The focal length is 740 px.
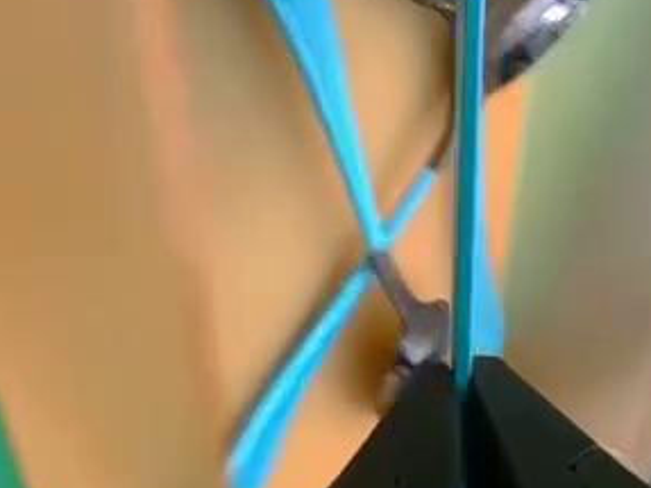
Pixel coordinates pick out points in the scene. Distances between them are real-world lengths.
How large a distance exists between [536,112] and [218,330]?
125 millimetres

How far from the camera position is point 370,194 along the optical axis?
17.2 centimetres

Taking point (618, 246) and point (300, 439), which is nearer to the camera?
point (300, 439)

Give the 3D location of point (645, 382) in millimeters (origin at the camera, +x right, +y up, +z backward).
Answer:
(108, -47, -242)

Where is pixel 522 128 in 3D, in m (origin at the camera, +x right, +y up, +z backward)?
(0.061, 0.036, -0.226)

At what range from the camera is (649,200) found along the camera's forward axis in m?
0.21

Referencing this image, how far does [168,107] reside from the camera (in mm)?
126

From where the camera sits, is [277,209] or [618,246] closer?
[277,209]

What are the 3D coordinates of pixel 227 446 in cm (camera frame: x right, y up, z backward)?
(-2.2, -4.6, -16.9)

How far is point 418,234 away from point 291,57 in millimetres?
74

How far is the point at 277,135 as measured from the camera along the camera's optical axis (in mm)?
150

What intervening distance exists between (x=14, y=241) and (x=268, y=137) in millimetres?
54

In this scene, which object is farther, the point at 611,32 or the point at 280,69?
the point at 611,32

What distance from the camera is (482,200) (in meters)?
0.23

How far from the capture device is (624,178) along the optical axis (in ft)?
0.71

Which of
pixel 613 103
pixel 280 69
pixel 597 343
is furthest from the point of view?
pixel 597 343

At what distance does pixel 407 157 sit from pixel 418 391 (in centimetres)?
10.4

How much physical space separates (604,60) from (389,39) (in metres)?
0.08

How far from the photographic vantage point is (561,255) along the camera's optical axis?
240mm

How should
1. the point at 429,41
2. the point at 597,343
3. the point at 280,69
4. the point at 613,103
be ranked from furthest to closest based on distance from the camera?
the point at 597,343 → the point at 613,103 → the point at 429,41 → the point at 280,69

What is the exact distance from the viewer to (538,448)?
2.90 inches

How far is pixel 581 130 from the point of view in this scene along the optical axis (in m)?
0.22
